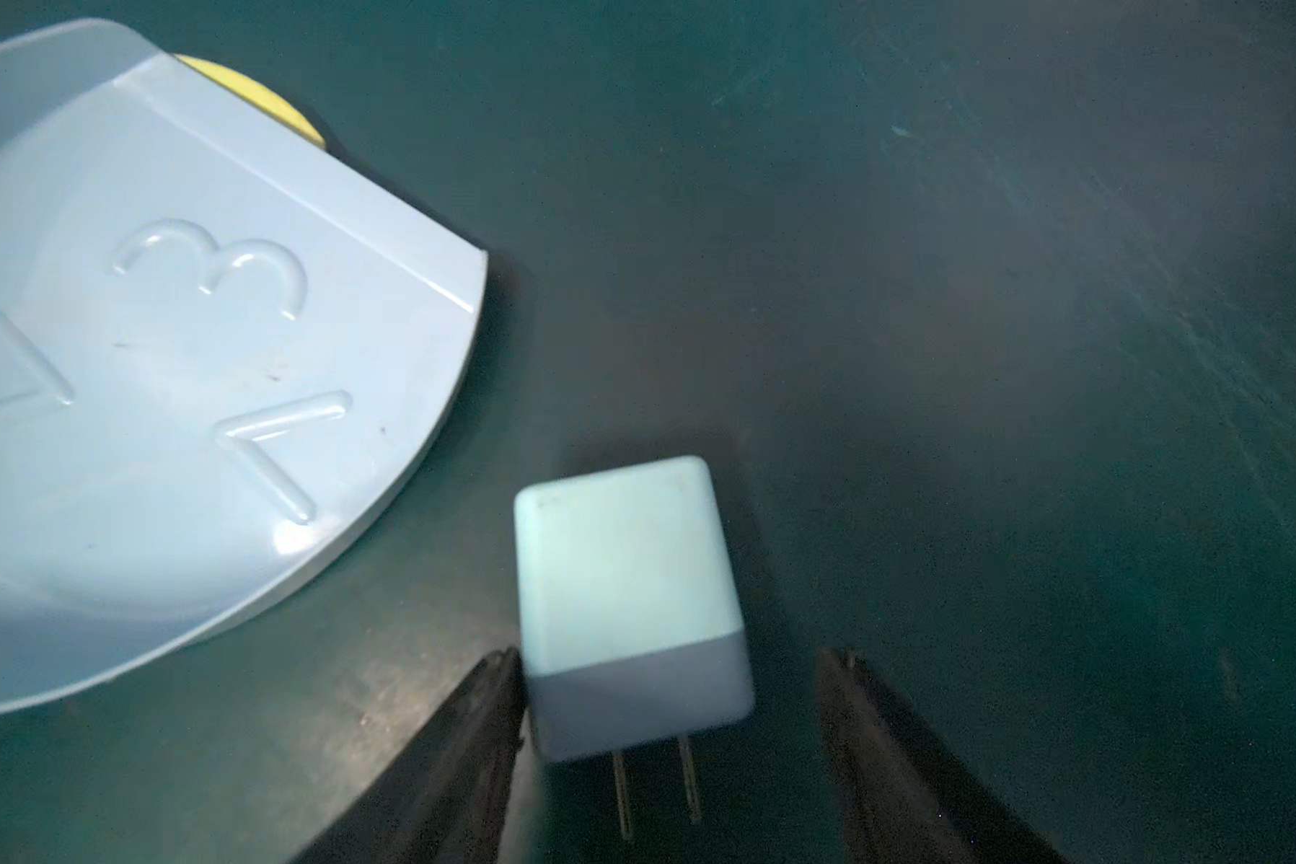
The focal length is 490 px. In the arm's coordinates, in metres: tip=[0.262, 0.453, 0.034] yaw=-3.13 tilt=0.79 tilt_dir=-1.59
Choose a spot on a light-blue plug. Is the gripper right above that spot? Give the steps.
Light-blue plug: at (625, 593)
Going straight down, the gripper lands at: (682, 700)
Gap right in the picture ≈ -0.012 m
Gap up in the picture ≈ 0.018 m
Picture right, in the arm's axes = (cos(yaw), sin(yaw)) = (cos(-3.13), sin(-3.13)) = (-1.000, -0.012)
Picture up, in the arm's axes = (-sin(yaw), cos(yaw)) = (0.012, -1.000)
Move = gap right × picture right + gap up × picture up = -0.012 × (-1.000, -0.012) + 0.018 × (0.012, -1.000) = (0.012, -0.018) m
Goal = tip + move = (0.262, 0.453) + (0.012, -0.018) = (0.274, 0.435) m
Distance to move = √(0.012² + (-0.018)²) = 0.022 m
Lined up (within 0.02 m)? 0.022 ≥ 0.02, so no
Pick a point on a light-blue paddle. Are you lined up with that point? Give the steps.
Light-blue paddle: at (192, 374)
Going straight down, the gripper lands at: (682, 700)
Gap right in the picture ≈ -0.122 m
Gap up in the picture ≈ 0.065 m
Picture right, in the arm's axes = (cos(yaw), sin(yaw)) = (cos(-3.13), sin(-3.13)) = (-1.000, -0.012)
Picture up, in the arm's axes = (-sin(yaw), cos(yaw)) = (0.012, -1.000)
Move = gap right × picture right + gap up × picture up = -0.122 × (-1.000, -0.012) + 0.065 × (0.012, -1.000) = (0.123, -0.064) m
Goal = tip + move = (0.262, 0.453) + (0.123, -0.064) = (0.385, 0.389) m
Distance to move = √(0.123² + (-0.064)²) = 0.139 m
Lined up (within 0.02 m)? 0.139 ≥ 0.02, so no
